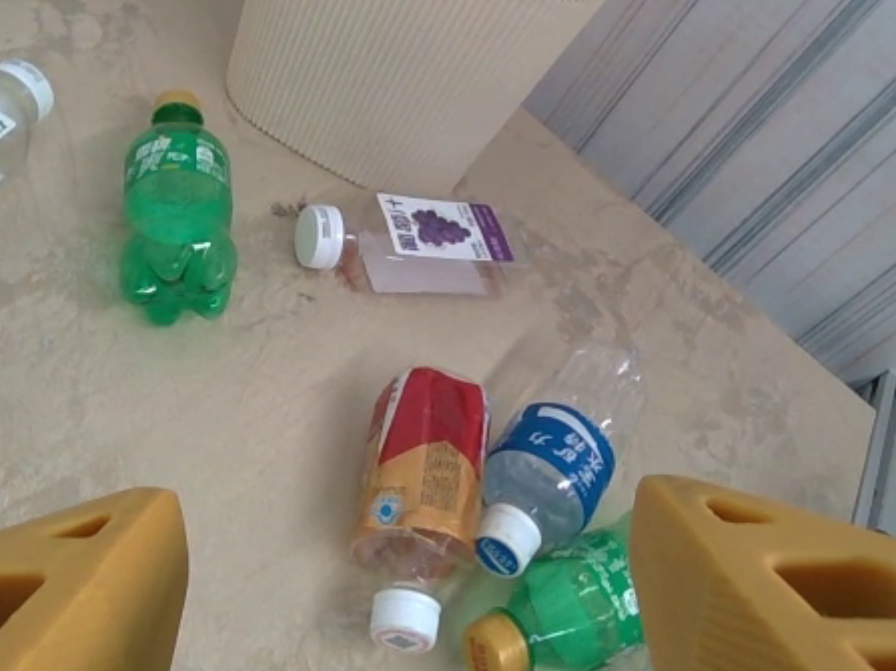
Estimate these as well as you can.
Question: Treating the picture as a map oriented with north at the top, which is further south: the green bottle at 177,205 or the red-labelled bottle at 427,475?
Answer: The red-labelled bottle.

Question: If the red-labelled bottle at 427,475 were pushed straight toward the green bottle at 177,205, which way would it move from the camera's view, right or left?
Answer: Left.

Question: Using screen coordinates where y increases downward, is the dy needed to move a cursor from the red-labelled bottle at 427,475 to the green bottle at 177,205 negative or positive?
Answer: Negative.

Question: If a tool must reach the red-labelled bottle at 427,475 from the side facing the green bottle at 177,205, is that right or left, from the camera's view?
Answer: Left.

